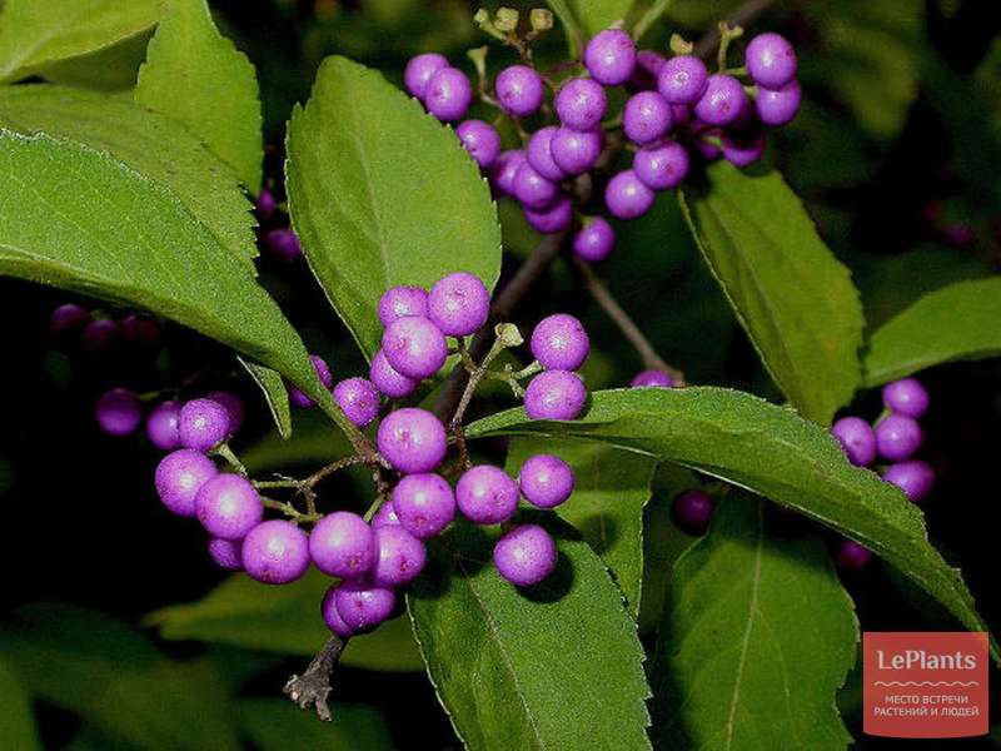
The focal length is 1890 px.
**To pick up the green leaf at [383, 195], how wide is it across?
a) 0.069 m
b) 0.143 m
c) 0.016 m
d) 0.034 m**
c) 0.016 m

**From the camera, how far is the cluster of purple berries at [645, 119]?
a) 0.138 m
b) 0.223 m**
a) 0.138 m

